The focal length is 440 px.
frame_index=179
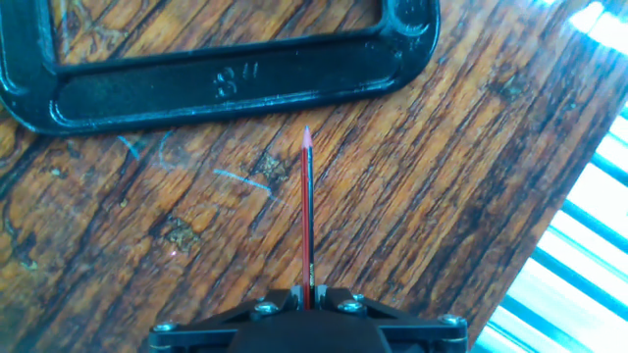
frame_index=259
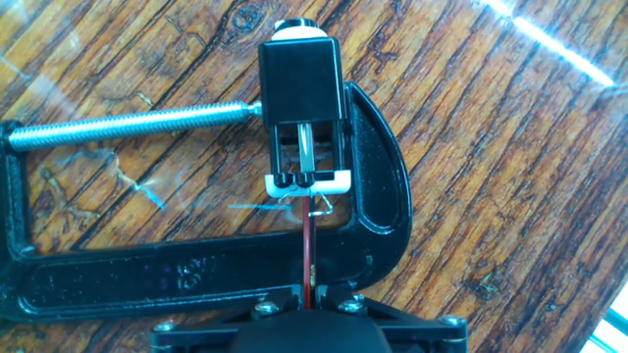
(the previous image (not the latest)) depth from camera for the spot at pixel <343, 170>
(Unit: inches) approx. 12.2 inches
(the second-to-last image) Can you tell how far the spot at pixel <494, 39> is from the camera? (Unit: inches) approx. 12.4 inches
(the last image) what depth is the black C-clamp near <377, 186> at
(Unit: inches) approx. 11.6 inches
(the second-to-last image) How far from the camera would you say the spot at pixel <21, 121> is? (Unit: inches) approx. 11.4 inches
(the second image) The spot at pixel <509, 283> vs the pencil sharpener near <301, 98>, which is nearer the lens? the pencil sharpener near <301, 98>
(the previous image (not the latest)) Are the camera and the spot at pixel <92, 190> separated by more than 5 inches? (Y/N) Y
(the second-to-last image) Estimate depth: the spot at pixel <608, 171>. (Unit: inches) approx. 12.5 inches
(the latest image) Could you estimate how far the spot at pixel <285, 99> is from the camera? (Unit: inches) approx. 9.0 inches
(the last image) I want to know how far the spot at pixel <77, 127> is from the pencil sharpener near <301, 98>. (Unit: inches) approx. 6.6 inches
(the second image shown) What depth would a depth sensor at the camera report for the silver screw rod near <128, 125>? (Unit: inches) approx. 11.8 inches
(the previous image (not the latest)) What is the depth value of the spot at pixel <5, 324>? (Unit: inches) approx. 11.9 inches
